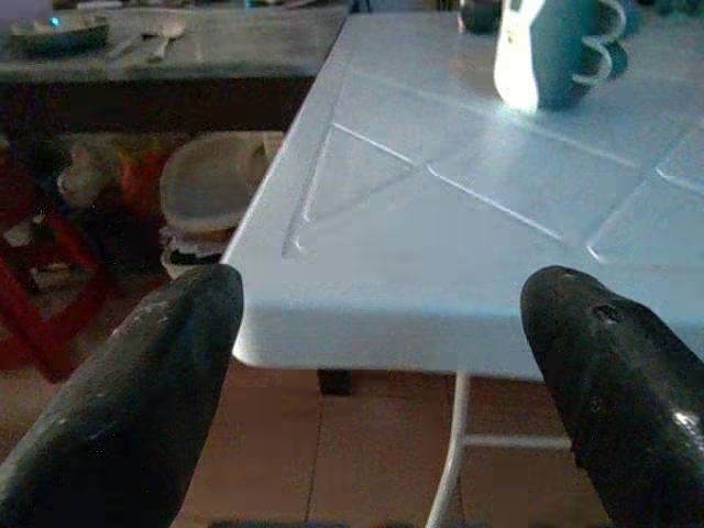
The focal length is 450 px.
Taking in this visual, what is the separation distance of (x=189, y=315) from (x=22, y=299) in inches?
40.27

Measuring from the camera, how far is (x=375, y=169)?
276mm

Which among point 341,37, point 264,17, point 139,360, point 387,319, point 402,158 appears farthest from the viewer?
point 264,17

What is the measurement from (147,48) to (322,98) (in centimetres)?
39.4

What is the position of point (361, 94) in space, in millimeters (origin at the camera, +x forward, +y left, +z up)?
(395, -5, 149)

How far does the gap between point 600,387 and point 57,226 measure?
115.5 centimetres

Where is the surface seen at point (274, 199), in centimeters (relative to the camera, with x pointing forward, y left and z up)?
(25.0, 4.5, 3.5)

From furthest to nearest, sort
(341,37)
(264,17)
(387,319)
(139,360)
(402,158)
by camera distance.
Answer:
(264,17) > (341,37) > (402,158) > (387,319) > (139,360)

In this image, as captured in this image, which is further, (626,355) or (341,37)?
(341,37)

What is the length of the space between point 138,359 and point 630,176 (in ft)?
0.93

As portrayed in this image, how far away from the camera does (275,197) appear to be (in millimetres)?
253

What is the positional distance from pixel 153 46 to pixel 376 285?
62.8cm

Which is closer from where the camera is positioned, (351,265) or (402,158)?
(351,265)

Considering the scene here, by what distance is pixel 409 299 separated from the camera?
0.18 m

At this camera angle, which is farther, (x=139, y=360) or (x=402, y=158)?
(x=402, y=158)

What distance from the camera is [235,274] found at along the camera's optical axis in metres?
0.10

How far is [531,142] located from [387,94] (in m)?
0.14

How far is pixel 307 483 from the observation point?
2.627 ft

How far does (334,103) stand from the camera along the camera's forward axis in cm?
37.6

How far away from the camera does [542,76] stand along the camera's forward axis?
1.042 ft

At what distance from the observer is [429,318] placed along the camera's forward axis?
177 mm

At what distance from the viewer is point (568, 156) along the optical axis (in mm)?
286

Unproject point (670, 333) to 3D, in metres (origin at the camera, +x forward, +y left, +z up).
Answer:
(0.070, -0.050, -0.011)
